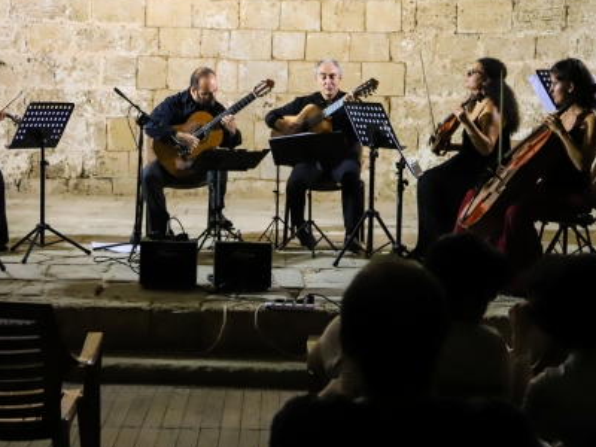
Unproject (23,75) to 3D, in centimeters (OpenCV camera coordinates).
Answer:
(-241, -130, 913)

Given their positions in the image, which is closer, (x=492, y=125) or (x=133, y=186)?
(x=492, y=125)

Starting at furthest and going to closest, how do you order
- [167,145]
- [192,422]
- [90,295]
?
[167,145] > [90,295] > [192,422]

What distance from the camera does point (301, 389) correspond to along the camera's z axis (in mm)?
4784

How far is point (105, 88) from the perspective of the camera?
9323 mm

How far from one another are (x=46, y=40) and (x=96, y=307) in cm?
489

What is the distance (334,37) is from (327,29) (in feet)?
0.34

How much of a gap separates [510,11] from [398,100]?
3.93ft

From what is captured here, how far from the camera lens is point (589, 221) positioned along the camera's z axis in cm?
561

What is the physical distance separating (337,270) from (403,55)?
3869mm

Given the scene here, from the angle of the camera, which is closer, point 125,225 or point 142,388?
point 142,388

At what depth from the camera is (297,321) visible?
4.84 metres

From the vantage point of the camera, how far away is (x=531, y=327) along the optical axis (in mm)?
2995

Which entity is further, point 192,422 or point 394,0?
point 394,0

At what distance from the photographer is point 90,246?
6.59 m

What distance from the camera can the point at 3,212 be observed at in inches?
251

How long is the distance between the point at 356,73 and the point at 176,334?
490 cm

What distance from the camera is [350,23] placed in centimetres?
932

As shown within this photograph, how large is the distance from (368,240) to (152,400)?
206cm

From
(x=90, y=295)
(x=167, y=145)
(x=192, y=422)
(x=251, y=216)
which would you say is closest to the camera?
(x=192, y=422)

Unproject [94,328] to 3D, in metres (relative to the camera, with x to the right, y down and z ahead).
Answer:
(-0.95, 0.49, 4.91)

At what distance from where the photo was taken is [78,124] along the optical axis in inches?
368

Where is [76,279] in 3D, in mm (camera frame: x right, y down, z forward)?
(-1157, 293, 5479)
